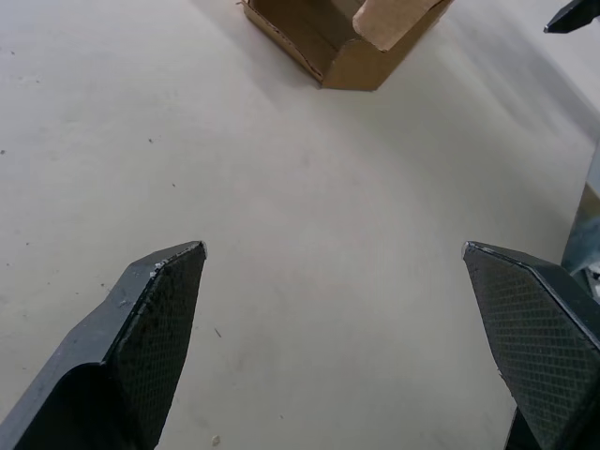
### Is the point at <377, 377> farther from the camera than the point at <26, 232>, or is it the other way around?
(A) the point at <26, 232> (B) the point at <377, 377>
B

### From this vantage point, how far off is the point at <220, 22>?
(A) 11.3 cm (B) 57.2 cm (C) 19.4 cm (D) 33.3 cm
C

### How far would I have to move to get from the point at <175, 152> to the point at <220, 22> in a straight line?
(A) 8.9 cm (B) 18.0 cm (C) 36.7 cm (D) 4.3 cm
A

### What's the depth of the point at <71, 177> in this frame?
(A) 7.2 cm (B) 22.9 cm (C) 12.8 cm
C

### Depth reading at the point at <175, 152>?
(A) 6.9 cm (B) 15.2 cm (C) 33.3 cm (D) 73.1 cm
B

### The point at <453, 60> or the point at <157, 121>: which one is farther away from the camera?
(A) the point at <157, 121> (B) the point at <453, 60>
B

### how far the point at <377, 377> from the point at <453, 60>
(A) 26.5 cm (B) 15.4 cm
A

